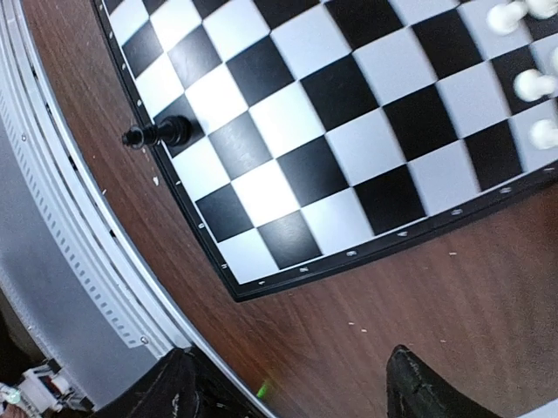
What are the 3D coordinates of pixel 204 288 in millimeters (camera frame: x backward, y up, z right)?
(-232, -67, -65)

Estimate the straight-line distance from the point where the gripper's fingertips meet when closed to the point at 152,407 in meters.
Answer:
0.048

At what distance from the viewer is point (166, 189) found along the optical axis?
0.693 feet

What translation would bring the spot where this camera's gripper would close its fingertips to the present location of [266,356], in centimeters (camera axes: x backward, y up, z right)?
(-14.6, -7.7, -1.7)

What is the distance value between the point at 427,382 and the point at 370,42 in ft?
0.475

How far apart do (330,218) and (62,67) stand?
0.284 metres

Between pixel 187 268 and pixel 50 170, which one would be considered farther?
pixel 50 170

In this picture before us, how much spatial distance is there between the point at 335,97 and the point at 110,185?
202 mm

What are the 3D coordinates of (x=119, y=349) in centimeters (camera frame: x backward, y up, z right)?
(-31.1, -18.4, -21.1)

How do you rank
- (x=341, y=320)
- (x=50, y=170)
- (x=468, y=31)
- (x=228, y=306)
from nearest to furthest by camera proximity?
(x=468, y=31) → (x=341, y=320) → (x=228, y=306) → (x=50, y=170)

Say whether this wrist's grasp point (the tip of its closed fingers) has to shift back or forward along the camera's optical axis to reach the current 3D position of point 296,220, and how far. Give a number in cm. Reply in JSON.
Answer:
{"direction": "forward", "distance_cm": 7.8}

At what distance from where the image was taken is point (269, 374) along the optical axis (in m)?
0.245

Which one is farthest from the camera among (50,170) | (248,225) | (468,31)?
(50,170)

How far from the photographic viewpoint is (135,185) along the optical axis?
220mm

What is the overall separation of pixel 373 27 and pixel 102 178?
24.2cm

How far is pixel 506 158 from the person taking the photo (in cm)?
12.4

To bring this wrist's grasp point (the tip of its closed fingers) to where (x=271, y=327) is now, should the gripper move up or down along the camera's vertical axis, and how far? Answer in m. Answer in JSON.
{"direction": "down", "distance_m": 0.042}

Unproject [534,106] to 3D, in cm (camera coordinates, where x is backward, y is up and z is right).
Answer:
(-11.0, 5.3, 13.1)

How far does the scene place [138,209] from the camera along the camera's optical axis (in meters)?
0.227

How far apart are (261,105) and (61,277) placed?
0.350 m

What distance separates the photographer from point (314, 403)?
9.61 inches

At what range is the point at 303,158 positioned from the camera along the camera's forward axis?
0.157m

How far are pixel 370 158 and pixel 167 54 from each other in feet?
0.451

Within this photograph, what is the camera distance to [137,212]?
0.229 metres

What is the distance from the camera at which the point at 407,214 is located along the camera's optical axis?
0.494ft

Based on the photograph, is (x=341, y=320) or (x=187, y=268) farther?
(x=187, y=268)

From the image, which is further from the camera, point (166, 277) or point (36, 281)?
point (36, 281)
